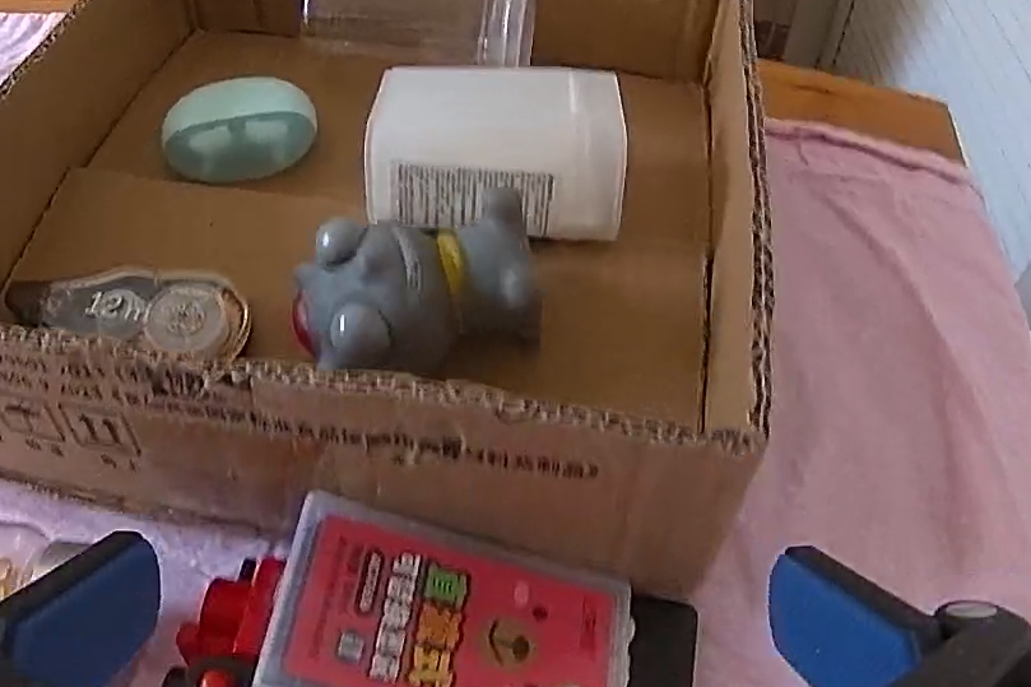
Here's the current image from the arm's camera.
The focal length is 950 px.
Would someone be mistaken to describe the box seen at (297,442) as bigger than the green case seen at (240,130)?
no
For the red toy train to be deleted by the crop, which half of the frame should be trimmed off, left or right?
left
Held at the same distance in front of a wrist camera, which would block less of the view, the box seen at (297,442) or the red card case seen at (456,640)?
the red card case
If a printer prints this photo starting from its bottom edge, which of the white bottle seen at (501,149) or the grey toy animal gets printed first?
the grey toy animal
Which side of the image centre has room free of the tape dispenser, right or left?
right
